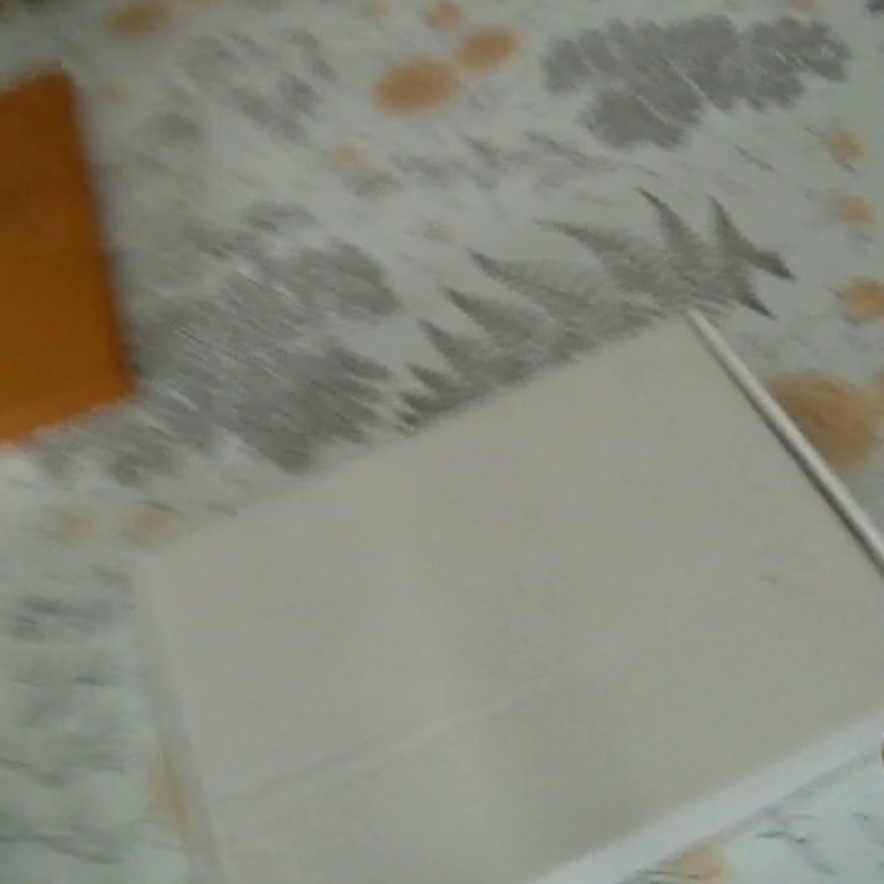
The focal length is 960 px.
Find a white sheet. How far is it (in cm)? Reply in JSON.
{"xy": [542, 606], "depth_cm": 26.1}
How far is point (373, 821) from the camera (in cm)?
23.8
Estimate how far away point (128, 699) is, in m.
0.30
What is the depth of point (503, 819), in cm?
23.4
